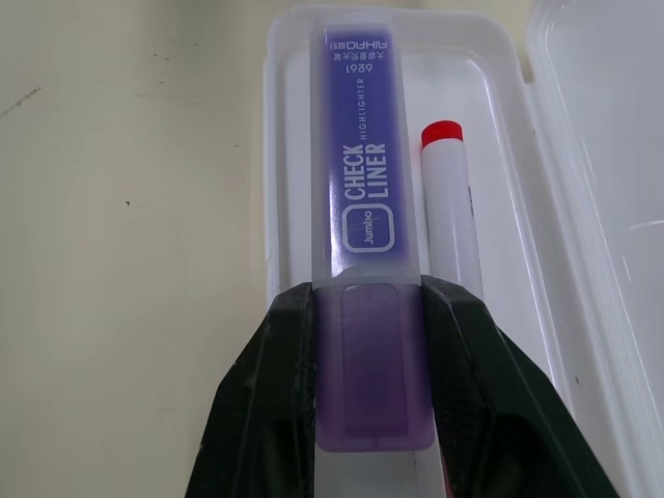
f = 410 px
**Question:** The purple marker at pixel <368, 196> vs the red marker at pixel <452, 219>: is the first one nearer the camera? True or false?
**Answer:** true

**Question:** Quick one: depth of the spot at <341, 58> (centimeters)? Leave out the unit.
**Answer:** 10

**Question:** Identify whichever of the spot at <438, 299> and the spot at <588, 301> lies farther from the camera.
**Answer:** spot at <588, 301>

**Question:** Order the spot at <605, 349> and the spot at <146, 132> by distance to the camera: which is closest?
**Answer:** spot at <605, 349>

**Question:** Taking depth into account, what's the distance between the spot at <588, 301> and the purple marker at pixel <368, 196> (centimeters)? Leave out the unit.
**Answer:** 8

**Question:** the depth at the spot at <142, 268> (centimeters)? Leave out the unit.
**Answer:** 13

**Question:** In three-dimensional space, how far apart are the spot at <605, 349> and the red marker at pixel <452, 219> (centimeters)? Leave out the unit.
**Answer:** 6

